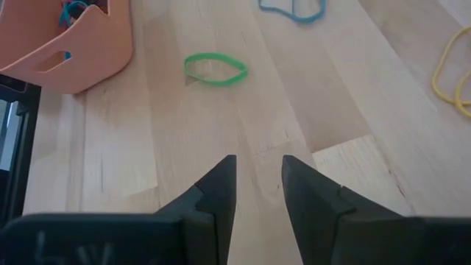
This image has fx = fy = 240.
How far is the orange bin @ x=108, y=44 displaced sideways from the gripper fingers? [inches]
Left by 5.9 in.
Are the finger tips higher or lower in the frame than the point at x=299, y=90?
Lower.
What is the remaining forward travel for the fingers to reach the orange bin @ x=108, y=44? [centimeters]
About 18.3 cm.
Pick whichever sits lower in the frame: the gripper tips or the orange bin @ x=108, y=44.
The gripper tips.
